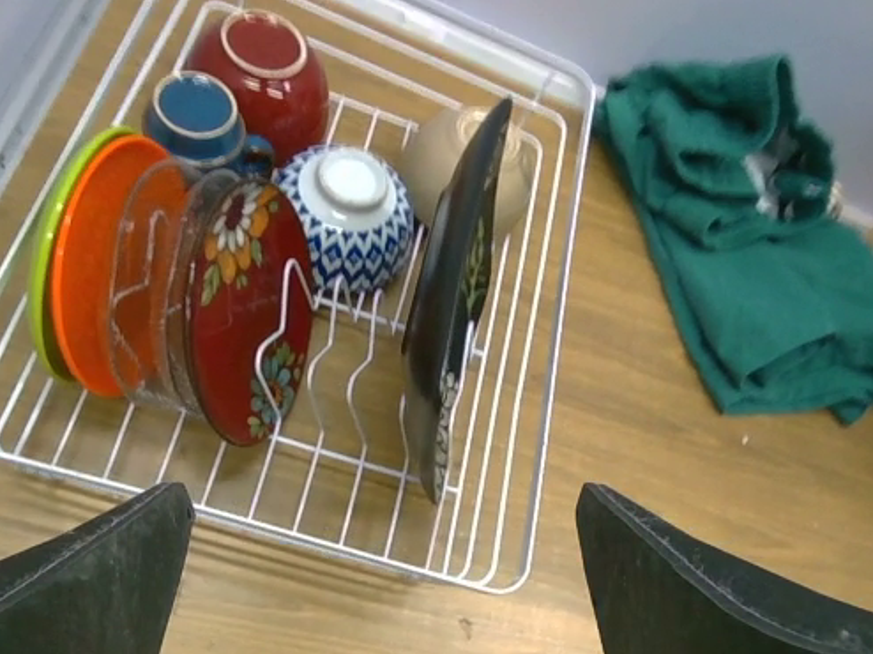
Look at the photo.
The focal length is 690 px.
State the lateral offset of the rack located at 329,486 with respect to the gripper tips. Probably 4.9 centimeters to the left.
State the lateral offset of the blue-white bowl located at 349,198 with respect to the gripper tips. Probably 3.5 centimeters to the left.
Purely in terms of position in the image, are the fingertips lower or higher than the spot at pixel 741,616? The fingertips are higher in the image.
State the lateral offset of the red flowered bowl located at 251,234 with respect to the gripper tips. Probably 9.0 centimeters to the left.
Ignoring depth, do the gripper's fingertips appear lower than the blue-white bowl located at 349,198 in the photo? Yes.
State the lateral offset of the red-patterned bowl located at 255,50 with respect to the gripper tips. Probably 10.1 centimeters to the left.
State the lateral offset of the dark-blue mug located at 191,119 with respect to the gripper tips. Probably 12.7 centimeters to the left.
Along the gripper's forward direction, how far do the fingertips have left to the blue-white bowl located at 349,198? Around 32.6 centimeters forward.
